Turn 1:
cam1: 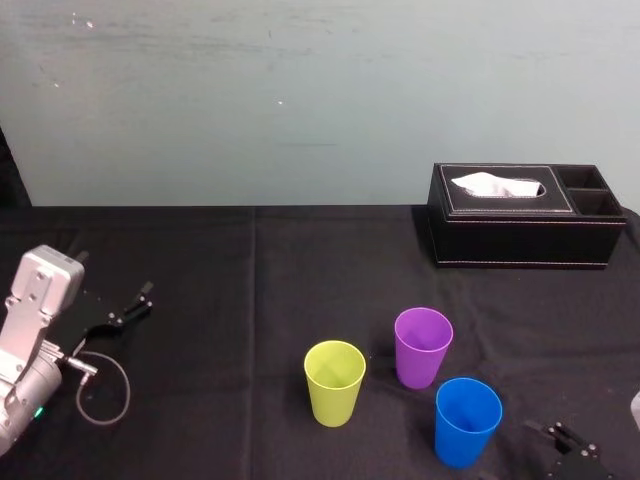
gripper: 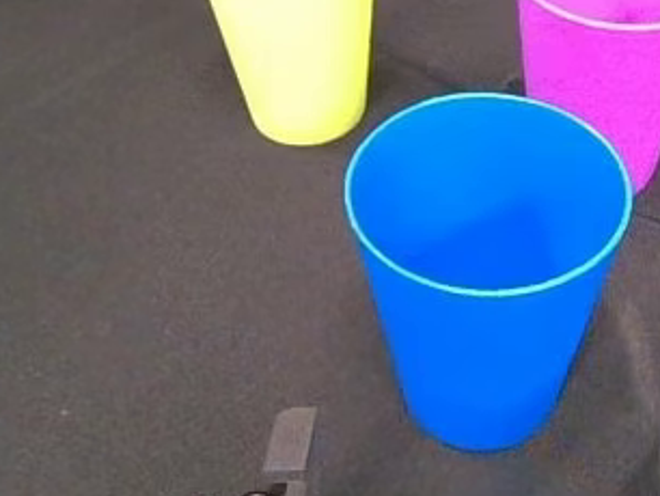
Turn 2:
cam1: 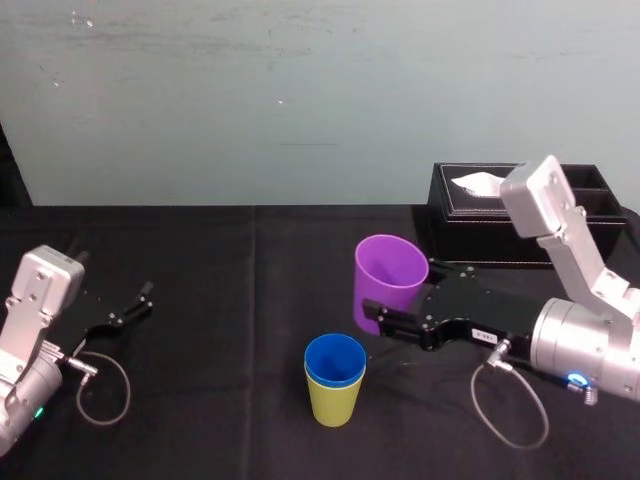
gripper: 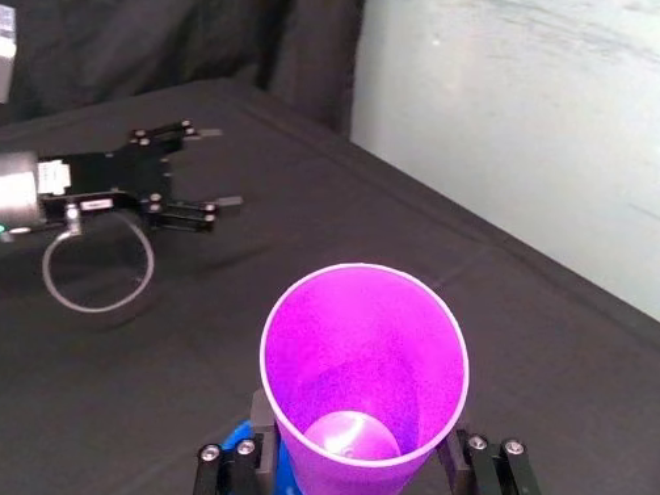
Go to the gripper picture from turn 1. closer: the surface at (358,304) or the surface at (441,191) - the surface at (441,191)
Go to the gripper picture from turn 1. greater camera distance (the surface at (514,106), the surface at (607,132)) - the surface at (607,132)
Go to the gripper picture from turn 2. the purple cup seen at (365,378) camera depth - 194 millimetres
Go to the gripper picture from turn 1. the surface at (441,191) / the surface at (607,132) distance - 68 millimetres
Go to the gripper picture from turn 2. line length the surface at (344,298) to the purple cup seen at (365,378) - 38 millimetres
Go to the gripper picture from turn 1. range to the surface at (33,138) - 341 millimetres
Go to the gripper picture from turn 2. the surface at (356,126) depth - 1138 millimetres
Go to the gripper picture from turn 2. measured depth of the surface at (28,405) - 384 millimetres
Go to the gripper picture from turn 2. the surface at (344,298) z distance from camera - 175 millimetres
